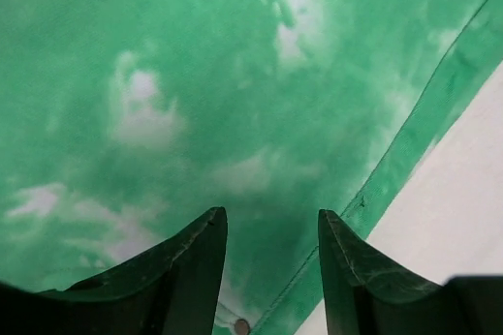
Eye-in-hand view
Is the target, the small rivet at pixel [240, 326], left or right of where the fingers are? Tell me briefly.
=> The small rivet at pixel [240, 326]? left.
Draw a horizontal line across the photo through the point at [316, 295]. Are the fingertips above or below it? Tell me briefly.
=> In the photo, the fingertips are above the point at [316, 295].
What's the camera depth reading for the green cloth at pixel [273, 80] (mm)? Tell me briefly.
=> About 147 mm from the camera.
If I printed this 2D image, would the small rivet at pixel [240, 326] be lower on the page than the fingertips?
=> Yes.
